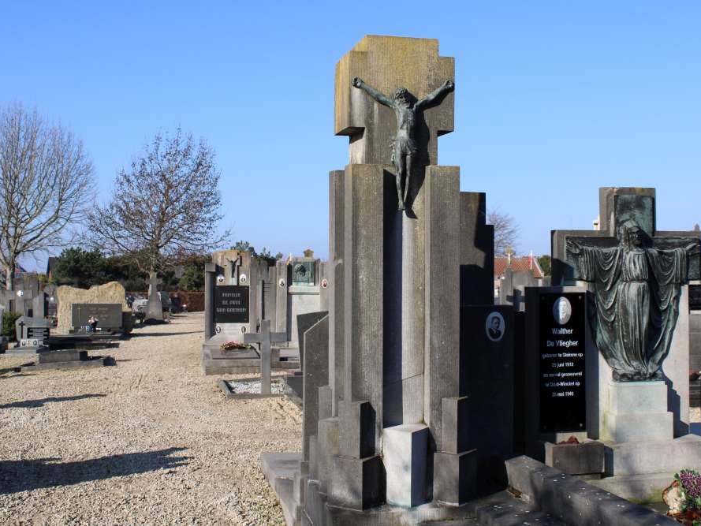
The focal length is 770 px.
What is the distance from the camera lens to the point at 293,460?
805 cm

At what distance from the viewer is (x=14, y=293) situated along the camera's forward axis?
28.6 m

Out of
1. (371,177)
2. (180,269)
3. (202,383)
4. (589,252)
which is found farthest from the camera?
(180,269)

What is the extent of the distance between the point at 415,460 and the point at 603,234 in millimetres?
2780

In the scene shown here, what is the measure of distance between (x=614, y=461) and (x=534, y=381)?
890 millimetres

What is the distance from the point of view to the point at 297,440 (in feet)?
32.4

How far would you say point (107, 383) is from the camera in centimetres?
1480

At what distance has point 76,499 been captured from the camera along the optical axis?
23.4 ft

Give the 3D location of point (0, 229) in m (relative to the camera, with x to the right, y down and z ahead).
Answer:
(-15.91, -1.51, 35.42)

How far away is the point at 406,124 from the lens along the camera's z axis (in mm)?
5539

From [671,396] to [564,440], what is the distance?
3.61ft

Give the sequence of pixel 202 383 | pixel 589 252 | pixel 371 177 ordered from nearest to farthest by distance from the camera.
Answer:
1. pixel 371 177
2. pixel 589 252
3. pixel 202 383

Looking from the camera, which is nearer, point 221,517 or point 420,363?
point 420,363

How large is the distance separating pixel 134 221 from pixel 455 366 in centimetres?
3734

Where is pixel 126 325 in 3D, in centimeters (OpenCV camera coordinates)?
(-775, 215, 2686)

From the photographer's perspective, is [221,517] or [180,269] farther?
[180,269]

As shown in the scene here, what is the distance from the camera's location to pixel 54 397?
13.2 metres

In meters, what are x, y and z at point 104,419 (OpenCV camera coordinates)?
(-3.52, 2.25, 11.13)

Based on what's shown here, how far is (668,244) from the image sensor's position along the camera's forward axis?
6.76 meters

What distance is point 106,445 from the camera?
30.9ft

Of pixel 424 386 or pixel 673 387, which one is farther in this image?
pixel 673 387

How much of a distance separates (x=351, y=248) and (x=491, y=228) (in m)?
1.50

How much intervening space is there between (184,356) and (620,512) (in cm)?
1645
